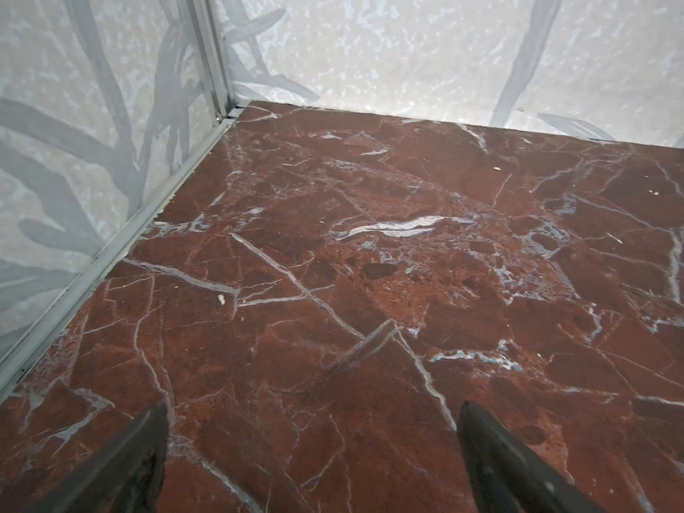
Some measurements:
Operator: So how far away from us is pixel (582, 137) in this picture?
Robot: 0.39 meters
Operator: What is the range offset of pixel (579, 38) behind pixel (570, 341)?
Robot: 0.13 meters
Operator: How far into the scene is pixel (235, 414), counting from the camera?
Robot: 0.16 meters
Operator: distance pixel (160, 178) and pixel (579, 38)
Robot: 0.50 meters
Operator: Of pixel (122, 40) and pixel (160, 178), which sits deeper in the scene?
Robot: pixel (160, 178)
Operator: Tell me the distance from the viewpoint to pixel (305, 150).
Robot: 0.32 meters
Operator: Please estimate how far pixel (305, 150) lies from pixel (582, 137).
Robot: 0.35 meters
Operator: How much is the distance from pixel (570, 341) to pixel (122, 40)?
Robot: 0.45 meters
